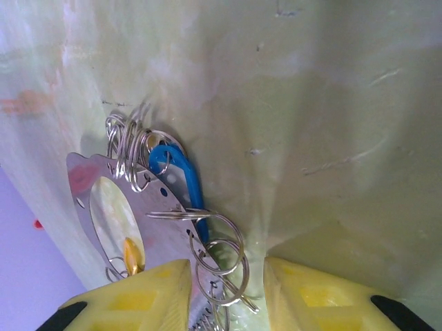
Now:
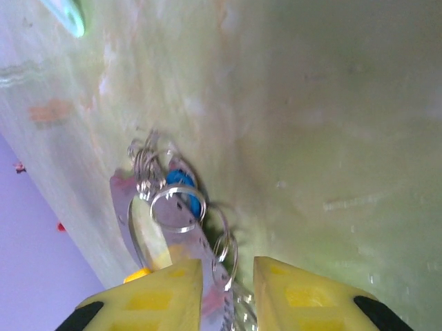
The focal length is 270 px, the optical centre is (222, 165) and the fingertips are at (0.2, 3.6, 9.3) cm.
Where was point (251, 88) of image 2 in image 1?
[219, 35]
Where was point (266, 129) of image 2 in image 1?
[237, 85]
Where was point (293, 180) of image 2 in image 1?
[269, 144]
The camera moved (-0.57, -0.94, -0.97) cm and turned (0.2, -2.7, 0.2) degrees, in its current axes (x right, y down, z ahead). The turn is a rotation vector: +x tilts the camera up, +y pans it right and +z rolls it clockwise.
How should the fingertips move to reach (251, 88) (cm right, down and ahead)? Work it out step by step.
Same point in image 1: (219, 35)
Lens distortion: small
Without the rotation = (219, 35) rotated by (-0.2, 2.7, -0.2) degrees = (231, 36)
Parallax in y = 36 - 88 = -52 px
Pixels from centre = 36 - 165 = -129 px
Depth = (focal length * move down - pixels from centre * move ahead) / parallax = (270 * (-0.94) - (-129) * (-0.97)) / (-52) = (-253.8 - 125.13) / (-52) = -378.93 / (-52) = 7.3 cm
Right of the camera = (x - centre x) * depth / focal length = (251 - 222) * 7.3 / 270 = 0.8 cm
Down from the camera = (y - centre y) * depth / focal length = (88 - 165) * 7.3 / 270 = -2.1 cm
Offset = (right, down, depth) - fingertips = (0.8, -2.1, 7.3) - (0.2, 3.6, 9.3) = (0.6, -5.7, -2.0) cm
Between the fingers? no
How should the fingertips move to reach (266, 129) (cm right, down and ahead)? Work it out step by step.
Same point in image 1: (237, 85)
Lens distortion: small
Without the rotation = (237, 85) rotated by (-0.2, 2.7, -0.2) degrees = (250, 86)
Parallax in y = 86 - 129 = -43 px
Pixels from centre = 86 - 165 = -79 px
Depth = (focal length * move down - pixels from centre * move ahead) / parallax = (270 * (-0.94) - (-79) * (-0.97)) / (-43) = (-253.8 - 76.63) / (-43) = -330.43 / (-43) = 7.7 cm
Right of the camera = (x - centre x) * depth / focal length = (266 - 222) * 7.7 / 270 = 1.3 cm
Down from the camera = (y - centre y) * depth / focal length = (129 - 165) * 7.7 / 270 = -1.0 cm
Offset = (right, down, depth) - fingertips = (1.3, -1.0, 7.7) - (0.2, 3.6, 9.3) = (1.1, -4.6, -1.6) cm
Between the fingers? no
